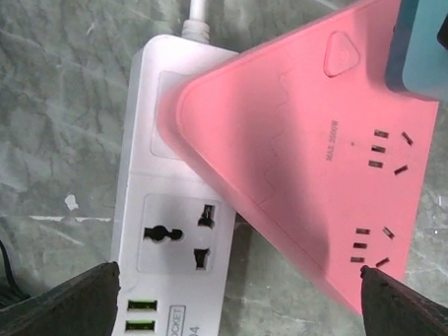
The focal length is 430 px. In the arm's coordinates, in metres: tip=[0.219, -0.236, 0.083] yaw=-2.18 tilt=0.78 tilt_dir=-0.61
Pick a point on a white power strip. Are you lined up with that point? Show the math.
White power strip: pixel (170, 241)
Spot straight below the gripper: (245, 243)
Gap right in the image ≈ -0.031 m
Gap up in the image ≈ 0.006 m
Image right, in the arm's axes = (cos(yaw), sin(yaw)) = (cos(-2.18), sin(-2.18)) = (-0.572, -0.820)
Image up, in the arm's axes = (-sin(yaw), cos(yaw)) = (0.820, -0.572)
Move = gap right × image right + gap up × image up = -0.031 × (-0.572, -0.820) + 0.006 × (0.820, -0.572) = (0.023, 0.022) m
Target = tip + move = (0.219, -0.236) + (0.023, 0.022) = (0.242, -0.214) m
Distance to move = √(0.023² + 0.022²) = 0.032 m
Lined up (within 0.02 m)? 0.032 ≥ 0.02, so no
